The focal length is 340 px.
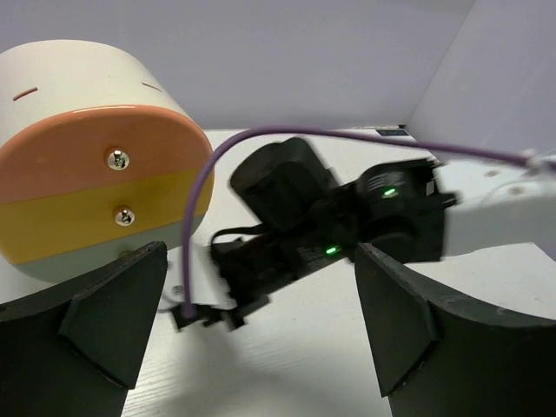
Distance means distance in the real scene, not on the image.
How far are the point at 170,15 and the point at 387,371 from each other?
27.19 inches

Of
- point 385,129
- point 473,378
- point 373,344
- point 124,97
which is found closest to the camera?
point 473,378

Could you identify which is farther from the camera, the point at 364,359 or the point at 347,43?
the point at 347,43

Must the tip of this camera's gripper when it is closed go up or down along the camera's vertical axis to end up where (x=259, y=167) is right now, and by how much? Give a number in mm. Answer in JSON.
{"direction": "up", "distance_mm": 51}

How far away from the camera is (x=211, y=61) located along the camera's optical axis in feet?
2.31

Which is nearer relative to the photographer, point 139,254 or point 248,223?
point 139,254

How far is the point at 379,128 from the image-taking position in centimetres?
100.9

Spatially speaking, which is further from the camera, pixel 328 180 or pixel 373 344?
pixel 328 180

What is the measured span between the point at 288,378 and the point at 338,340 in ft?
0.30

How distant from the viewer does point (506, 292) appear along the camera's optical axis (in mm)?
605

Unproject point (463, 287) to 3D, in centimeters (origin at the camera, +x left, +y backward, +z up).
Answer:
(-33.5, -59.0, -13.3)

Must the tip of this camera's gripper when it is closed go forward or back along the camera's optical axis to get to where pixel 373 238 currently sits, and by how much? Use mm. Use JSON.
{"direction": "forward", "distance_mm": 111}

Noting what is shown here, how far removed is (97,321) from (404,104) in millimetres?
1075

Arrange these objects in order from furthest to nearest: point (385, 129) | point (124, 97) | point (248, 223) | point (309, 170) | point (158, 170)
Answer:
point (385, 129), point (248, 223), point (158, 170), point (124, 97), point (309, 170)

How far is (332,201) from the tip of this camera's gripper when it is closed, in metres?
0.14

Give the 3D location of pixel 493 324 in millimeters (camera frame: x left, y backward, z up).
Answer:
(-40, -61, -20)

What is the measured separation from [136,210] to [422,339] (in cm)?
34.6

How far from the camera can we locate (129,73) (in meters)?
0.36

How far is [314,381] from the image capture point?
16.37 inches

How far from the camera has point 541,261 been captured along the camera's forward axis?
69.6cm

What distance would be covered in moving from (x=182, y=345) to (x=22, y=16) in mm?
572

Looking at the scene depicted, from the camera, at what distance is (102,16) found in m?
0.58

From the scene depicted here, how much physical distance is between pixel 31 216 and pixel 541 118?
3.096 feet

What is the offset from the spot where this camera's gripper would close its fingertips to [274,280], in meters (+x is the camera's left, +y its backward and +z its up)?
(-0.009, -0.159, -0.045)

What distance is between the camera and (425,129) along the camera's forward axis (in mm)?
1018

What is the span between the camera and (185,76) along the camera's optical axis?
0.71 meters

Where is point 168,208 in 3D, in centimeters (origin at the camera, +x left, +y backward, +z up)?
(12.1, -39.8, 0.4)
